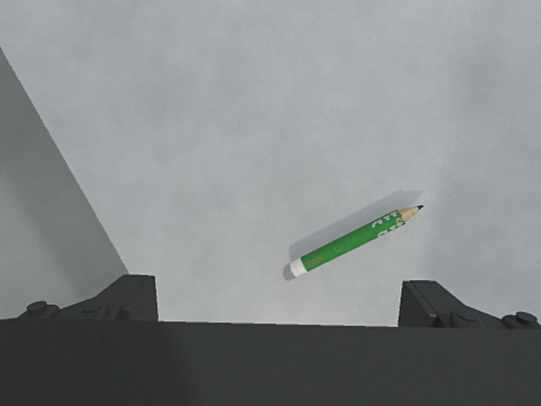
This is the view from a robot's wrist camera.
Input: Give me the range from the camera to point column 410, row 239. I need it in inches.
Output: 10 inches from the camera.
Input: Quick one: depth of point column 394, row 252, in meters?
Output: Roughly 0.25 meters.
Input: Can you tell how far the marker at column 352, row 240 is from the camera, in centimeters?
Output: 24 centimeters.
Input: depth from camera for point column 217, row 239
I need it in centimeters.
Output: Somewhere near 26 centimeters.
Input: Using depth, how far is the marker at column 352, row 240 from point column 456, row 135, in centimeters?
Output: The distance is about 10 centimeters.
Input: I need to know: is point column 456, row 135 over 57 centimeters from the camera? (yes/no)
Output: No
